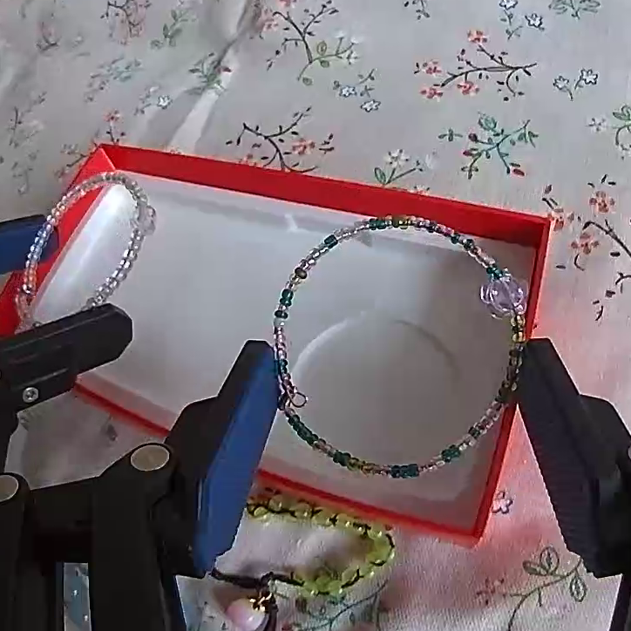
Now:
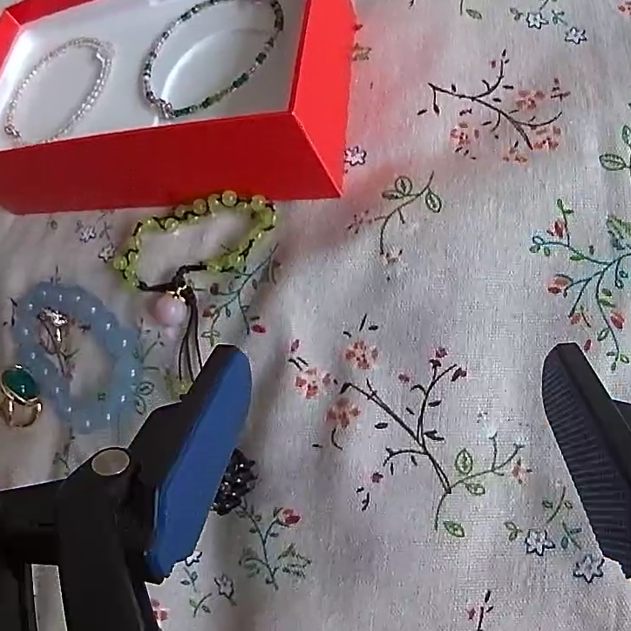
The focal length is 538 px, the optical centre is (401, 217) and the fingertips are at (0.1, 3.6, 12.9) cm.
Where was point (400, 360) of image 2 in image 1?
out of view
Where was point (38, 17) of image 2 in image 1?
[142, 173]
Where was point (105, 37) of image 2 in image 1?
[224, 240]
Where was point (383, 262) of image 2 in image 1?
out of view
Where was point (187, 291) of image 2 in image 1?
[270, 600]
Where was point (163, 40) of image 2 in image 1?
[301, 276]
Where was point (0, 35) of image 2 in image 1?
[90, 174]
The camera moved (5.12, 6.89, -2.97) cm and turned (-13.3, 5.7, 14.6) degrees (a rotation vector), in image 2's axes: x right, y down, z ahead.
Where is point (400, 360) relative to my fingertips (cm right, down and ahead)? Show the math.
Match in image 1: out of view, so can't triangulate
Depth ≈ 16.8 cm
Right of the camera = (x - centre x) * depth / focal length = (400 - 401) * 16.8 / 538 = 0.0 cm
Down from the camera = (y - centre y) * depth / focal length = (360 - 217) * 16.8 / 538 = 4.5 cm
Offset = (right, down, depth) - fingertips = (0.0, 4.5, 16.8) - (0.1, 3.6, 12.9) = (-0.1, 0.9, 3.9) cm
Would closing now pinch that exact spot? no
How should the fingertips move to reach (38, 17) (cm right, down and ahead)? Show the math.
Match in image 1: (142, 173)
Lens distortion: too large to triangulate
Depth ≈ 21.4 cm
Right of the camera ≈ -18.5 cm
Down from the camera ≈ -10.2 cm
Offset = (right, down, depth) - fingertips = (-18.5, -10.2, 21.4) - (0.1, 3.6, 12.9) = (-18.6, -13.8, 8.5) cm
Would closing now pinch that exact spot? no
